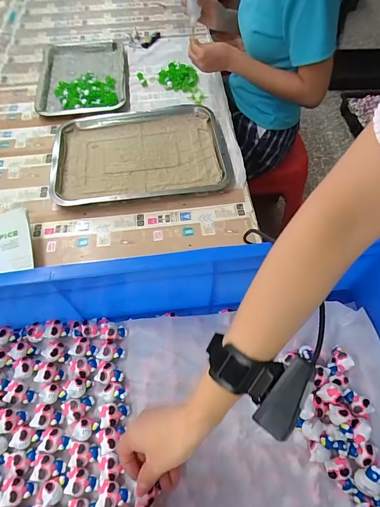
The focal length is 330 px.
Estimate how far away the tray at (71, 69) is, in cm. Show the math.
Edge pixels: (38, 80), (126, 80)
Real span ≈ 23.0 cm
Apparent span = 126 − 38 = 88 px
Distance from the camera = focal length × real span / apparent span = 330 × 23.0 / 88 = 86.2 cm
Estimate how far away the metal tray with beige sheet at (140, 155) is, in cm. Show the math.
Edge pixels: (50, 169), (228, 151)
Real span ≈ 38.2 cm
Apparent span = √((228 − 50)² + (169 − 151)²) = 179 px
Distance from the camera = focal length × real span / apparent span = 330 × 38.2 / 179 = 70.4 cm
